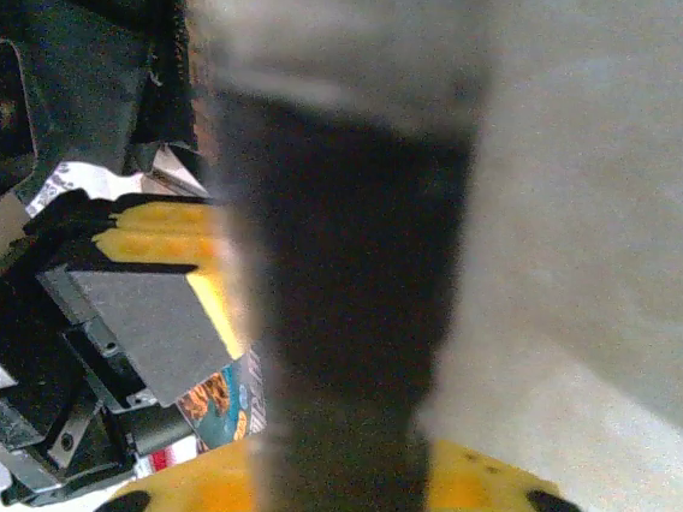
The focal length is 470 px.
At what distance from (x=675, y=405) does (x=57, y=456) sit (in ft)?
0.541

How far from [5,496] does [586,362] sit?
40.1 centimetres

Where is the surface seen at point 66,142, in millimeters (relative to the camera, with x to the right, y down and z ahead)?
(-160, -66, 273)

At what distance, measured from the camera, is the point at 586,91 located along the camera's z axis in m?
0.085

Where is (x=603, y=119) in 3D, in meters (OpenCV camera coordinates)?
(0.047, -0.024, 0.084)

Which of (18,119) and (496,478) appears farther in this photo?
(18,119)

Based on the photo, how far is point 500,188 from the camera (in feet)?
0.347

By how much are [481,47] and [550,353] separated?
0.069 meters

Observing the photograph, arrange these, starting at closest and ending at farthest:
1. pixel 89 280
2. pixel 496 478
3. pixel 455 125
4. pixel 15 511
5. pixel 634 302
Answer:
pixel 496 478 → pixel 634 302 → pixel 455 125 → pixel 89 280 → pixel 15 511

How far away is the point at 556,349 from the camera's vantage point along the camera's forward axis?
105mm

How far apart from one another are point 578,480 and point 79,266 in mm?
143

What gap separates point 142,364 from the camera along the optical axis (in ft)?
0.494

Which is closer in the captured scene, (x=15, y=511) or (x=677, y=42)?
(x=677, y=42)

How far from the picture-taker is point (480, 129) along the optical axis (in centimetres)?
10.6

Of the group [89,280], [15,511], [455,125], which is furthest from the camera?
[15,511]

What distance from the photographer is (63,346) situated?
0.148 metres

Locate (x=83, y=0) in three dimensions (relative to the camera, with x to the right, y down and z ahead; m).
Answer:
(-0.099, -0.099, 0.181)

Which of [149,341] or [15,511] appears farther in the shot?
[15,511]

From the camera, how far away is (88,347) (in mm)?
154

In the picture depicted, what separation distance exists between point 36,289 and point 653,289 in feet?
0.523

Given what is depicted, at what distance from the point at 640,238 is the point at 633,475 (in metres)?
0.051

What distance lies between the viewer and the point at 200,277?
0.136 m

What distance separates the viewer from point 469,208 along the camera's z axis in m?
0.115
